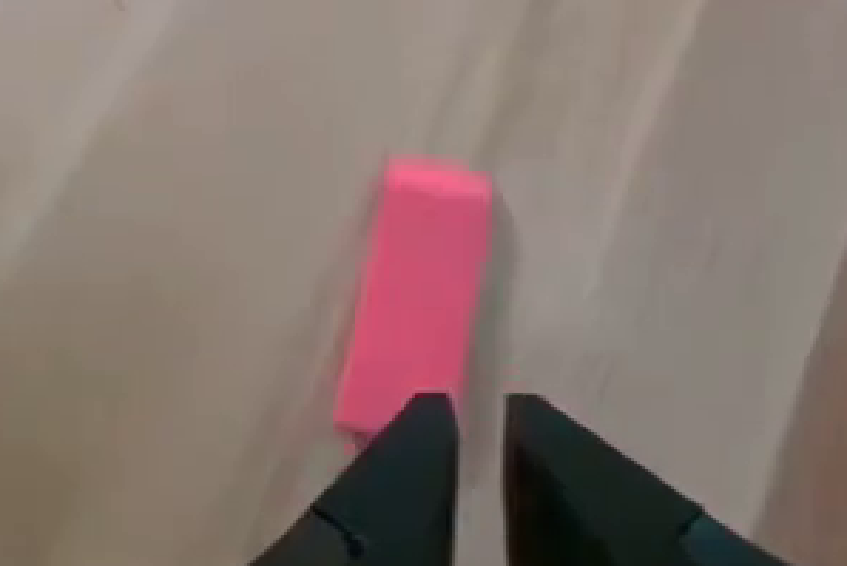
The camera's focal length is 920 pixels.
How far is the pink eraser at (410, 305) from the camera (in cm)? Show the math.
Real size ≈ 1.9 cm
Opposite edges: (360, 296), (471, 316)
Apparent size = √((471 − 360)² + (316 − 296)²) = 113 px
Depth = focal length × real size ÷ apparent size = 920 × 1.9 ÷ 113 = 15.5 cm
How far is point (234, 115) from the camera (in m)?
0.164
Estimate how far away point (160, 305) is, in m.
0.153
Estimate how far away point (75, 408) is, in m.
0.147
